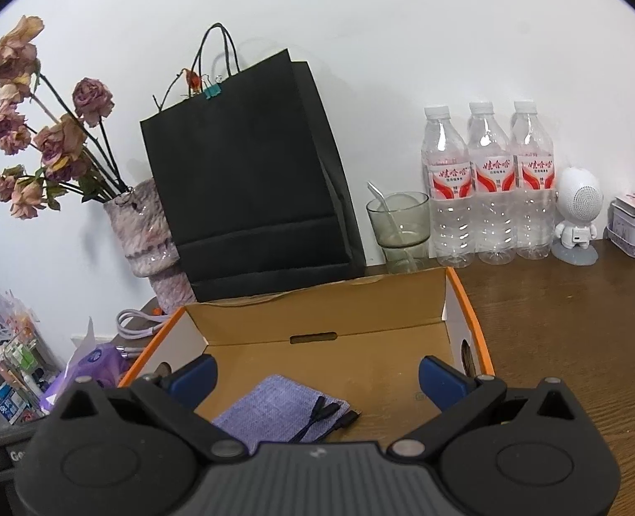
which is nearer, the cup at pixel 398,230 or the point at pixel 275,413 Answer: point at pixel 275,413
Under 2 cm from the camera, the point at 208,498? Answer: No.
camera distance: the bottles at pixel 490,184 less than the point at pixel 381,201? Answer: Yes.
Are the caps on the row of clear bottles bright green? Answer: No, the caps on the clear bottles are white.
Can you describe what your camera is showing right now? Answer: A black gripper is in front of an open cardboard box holding a folded purple-grey cloth, with a black paper bag, a vase of flowers, a glass, three bottles and a small white figurine behind it.
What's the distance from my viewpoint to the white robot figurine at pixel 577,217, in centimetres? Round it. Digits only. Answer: 31
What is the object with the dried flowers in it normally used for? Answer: Holding and displaying flowers
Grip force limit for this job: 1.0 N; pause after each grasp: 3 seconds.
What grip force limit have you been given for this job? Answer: My grip force limit is 1.0 N.
